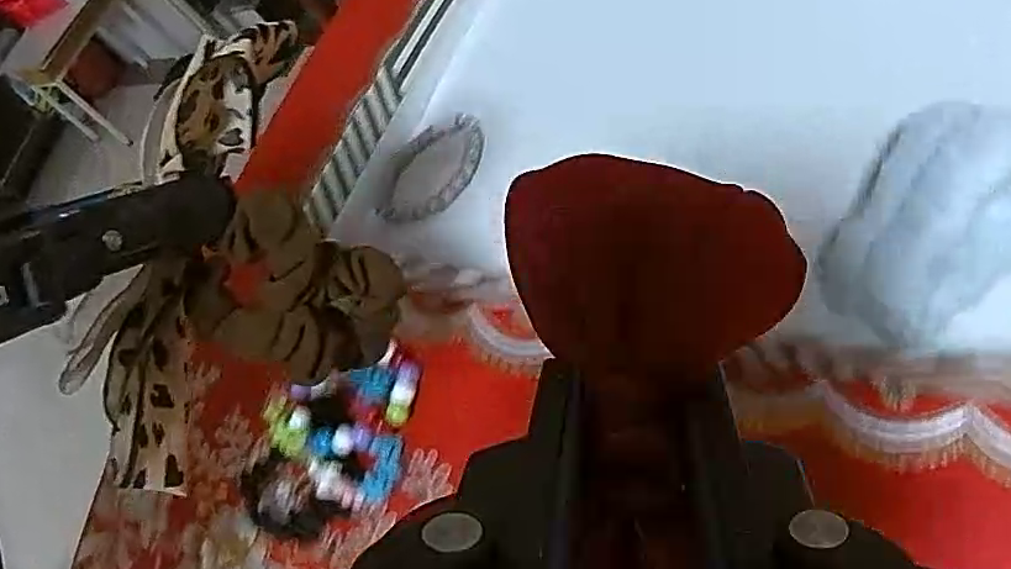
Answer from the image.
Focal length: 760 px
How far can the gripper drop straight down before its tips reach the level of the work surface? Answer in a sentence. The tips are 5.0 inches up.
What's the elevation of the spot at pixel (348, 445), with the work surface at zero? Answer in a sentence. Its height is 0.6 inches.
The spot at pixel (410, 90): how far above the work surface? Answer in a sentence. Its height is 0.7 inches.
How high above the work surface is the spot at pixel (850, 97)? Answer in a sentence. It's 0.0 inches up.
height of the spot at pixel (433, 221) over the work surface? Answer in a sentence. Its height is 0.0 inches.
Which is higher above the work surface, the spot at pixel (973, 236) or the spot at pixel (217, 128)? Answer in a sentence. The spot at pixel (217, 128) is higher.
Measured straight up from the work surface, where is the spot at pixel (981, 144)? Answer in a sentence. It's 1.8 inches up.
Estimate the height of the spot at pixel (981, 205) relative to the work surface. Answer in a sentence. It's 1.6 inches up.
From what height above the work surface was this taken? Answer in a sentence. It's 9.6 inches up.
